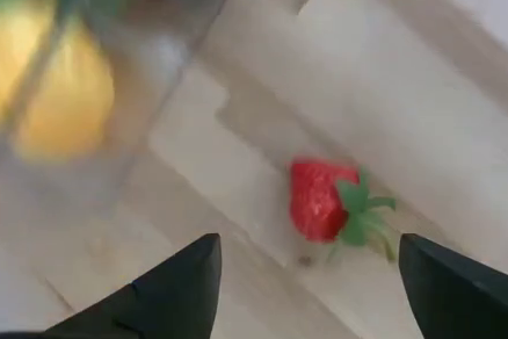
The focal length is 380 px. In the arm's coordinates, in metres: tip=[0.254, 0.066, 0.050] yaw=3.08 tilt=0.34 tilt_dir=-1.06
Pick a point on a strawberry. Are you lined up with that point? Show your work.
Strawberry: pixel (321, 199)
Going straight down, the gripper lands at: (331, 228)
Offset right in the picture ≈ -0.003 m
Offset up in the picture ≈ 0.012 m
Picture right, in the arm's axes = (cos(yaw), sin(yaw)) = (cos(3.08), sin(3.08)) = (-0.998, 0.062)
Picture up, in the arm's axes = (-sin(yaw), cos(yaw)) = (-0.062, -0.998)
Move = offset right · picture right + offset up · picture up = -0.003 · (-0.998, 0.062) + 0.012 · (-0.062, -0.998) = (0.002, -0.012) m
Goal = tip + move = (0.254, 0.066) + (0.002, -0.012) = (0.256, 0.054) m
Distance to move = √(0.002² + (-0.012)²) = 0.012 m
Lined up (within 0.02 m)? 0.012 < 0.02, so yes
